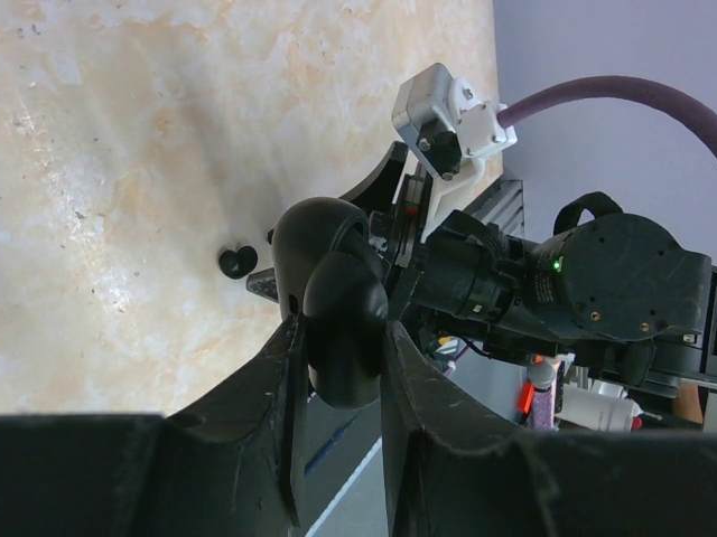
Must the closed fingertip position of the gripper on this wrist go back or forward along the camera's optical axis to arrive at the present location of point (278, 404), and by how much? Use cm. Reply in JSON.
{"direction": "back", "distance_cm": 6.4}

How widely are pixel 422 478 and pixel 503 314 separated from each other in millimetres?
232

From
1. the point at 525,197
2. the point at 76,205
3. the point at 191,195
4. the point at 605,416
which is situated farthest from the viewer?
the point at 605,416

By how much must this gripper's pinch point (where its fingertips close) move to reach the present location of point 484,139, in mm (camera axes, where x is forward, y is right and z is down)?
(71, 62, -78)

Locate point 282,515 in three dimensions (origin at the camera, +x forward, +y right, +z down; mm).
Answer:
(91, -14, 47)

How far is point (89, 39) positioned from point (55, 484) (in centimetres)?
27.2

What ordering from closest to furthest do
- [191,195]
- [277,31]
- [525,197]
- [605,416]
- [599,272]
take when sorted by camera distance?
[599,272]
[191,195]
[277,31]
[525,197]
[605,416]

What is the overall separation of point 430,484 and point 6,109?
0.250 metres

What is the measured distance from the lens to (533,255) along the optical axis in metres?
0.253

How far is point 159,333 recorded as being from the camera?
29.3 cm

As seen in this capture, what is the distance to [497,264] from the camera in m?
0.280

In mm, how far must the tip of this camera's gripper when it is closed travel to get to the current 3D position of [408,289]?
125

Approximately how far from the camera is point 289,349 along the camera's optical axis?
4.48 inches

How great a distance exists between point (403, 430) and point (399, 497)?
16 mm

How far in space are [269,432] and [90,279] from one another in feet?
0.742

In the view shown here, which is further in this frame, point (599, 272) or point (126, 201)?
point (126, 201)

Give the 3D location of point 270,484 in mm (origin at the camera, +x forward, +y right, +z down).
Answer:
(75, -14, 34)

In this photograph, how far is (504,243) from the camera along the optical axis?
0.287m

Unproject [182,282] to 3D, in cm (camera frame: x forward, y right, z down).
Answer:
(30.1, -11.1, 0.9)

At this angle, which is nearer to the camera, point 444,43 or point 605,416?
point 444,43

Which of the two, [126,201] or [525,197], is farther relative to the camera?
[525,197]

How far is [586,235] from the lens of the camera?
0.705ft

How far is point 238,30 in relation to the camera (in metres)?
0.312

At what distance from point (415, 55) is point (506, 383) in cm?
59.0

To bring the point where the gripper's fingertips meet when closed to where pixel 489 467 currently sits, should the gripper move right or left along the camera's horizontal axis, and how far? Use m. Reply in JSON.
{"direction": "right", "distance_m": 0.016}

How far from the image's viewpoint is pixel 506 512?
4.3 centimetres

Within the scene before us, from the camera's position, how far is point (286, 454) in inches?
3.66
